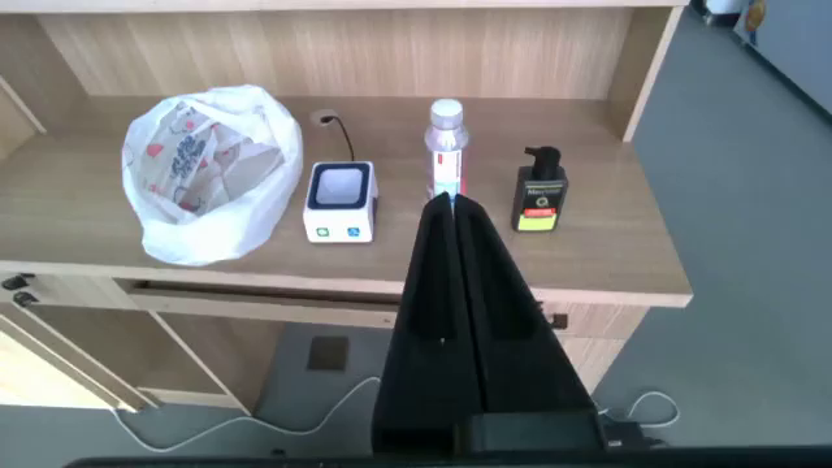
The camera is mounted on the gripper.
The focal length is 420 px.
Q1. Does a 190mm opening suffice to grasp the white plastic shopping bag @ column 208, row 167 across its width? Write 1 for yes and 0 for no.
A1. 0

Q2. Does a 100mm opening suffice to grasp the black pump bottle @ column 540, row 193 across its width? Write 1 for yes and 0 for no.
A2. 1

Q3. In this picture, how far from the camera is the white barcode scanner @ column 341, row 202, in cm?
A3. That's 61.3cm.

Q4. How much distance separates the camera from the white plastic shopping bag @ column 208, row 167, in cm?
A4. Roughly 72.9cm.

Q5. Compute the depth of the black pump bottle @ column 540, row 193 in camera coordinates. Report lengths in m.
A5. Maybe 0.578m.

